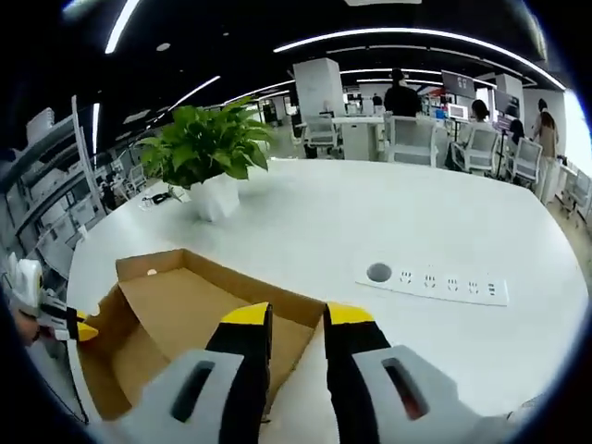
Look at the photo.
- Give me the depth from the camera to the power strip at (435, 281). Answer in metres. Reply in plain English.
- The depth of the power strip at (435, 281) is 0.236 m.
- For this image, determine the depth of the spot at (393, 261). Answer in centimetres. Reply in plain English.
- In camera coordinates, the spot at (393, 261) has a depth of 29.4 cm.
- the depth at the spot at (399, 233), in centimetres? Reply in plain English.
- In camera coordinates, the spot at (399, 233) has a depth of 35.0 cm.
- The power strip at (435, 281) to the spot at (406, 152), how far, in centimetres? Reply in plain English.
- The spot at (406, 152) lies at a distance from the power strip at (435, 281) of about 174.0 cm.
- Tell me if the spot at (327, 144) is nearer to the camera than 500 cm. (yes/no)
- yes
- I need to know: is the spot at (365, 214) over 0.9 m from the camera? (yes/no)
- no
